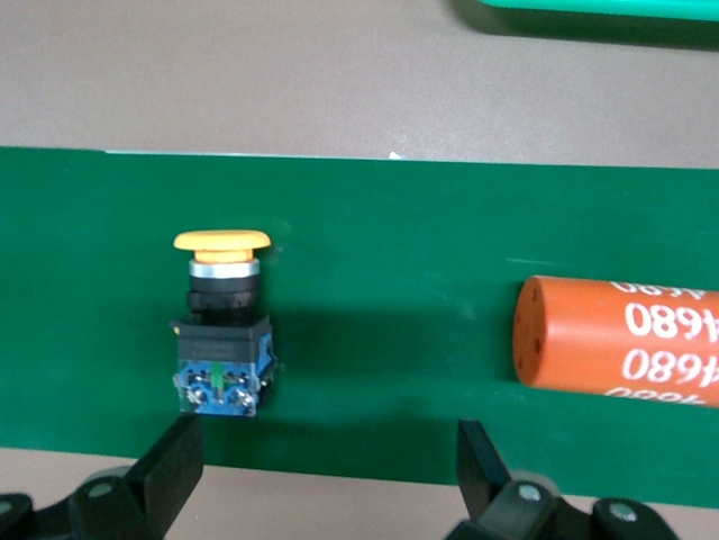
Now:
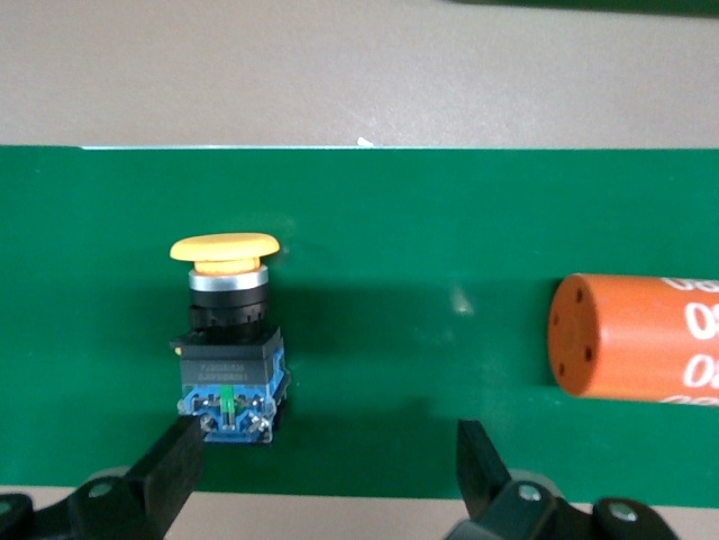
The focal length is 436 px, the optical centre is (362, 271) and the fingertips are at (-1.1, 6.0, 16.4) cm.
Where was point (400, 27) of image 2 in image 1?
[432, 54]
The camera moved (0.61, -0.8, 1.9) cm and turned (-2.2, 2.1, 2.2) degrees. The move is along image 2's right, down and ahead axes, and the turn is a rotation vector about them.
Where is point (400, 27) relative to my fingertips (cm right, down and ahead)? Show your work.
In image 1: (432, 54)
Lens distortion: small
Corrected for the turn = (432, 54) rotated by (2.2, -2.1, -2.2) degrees = (408, 32)
Parallax in x = 408 - 400 = 8 px, too small to triangulate
Depth by eye ≈ 23.3 cm
Right of the camera ≈ 2.1 cm
Down from the camera ≈ -13.2 cm
Offset = (right, down, depth) - fingertips = (2.1, -13.2, 23.3) - (-1.1, 6.0, 16.4) = (3.2, -19.2, 6.9) cm
Between the fingers? no
